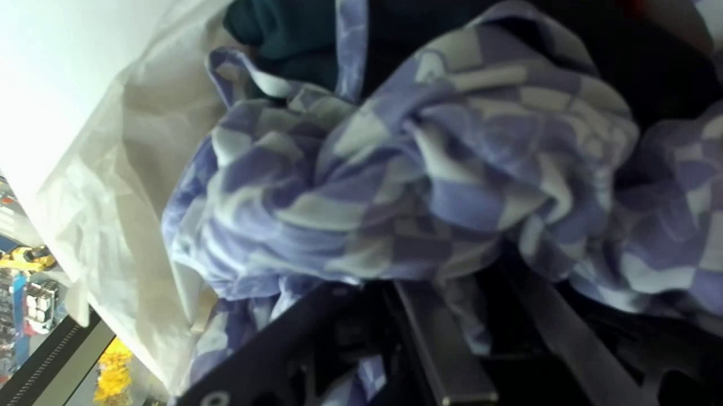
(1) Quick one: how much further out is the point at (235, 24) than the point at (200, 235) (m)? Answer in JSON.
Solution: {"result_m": 0.022}
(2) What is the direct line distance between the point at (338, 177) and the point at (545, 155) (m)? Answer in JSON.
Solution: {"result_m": 0.046}
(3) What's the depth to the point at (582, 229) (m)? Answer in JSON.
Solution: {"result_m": 0.092}
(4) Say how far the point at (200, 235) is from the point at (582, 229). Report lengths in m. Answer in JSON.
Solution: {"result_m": 0.098}
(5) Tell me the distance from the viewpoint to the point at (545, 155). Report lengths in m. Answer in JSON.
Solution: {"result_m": 0.088}
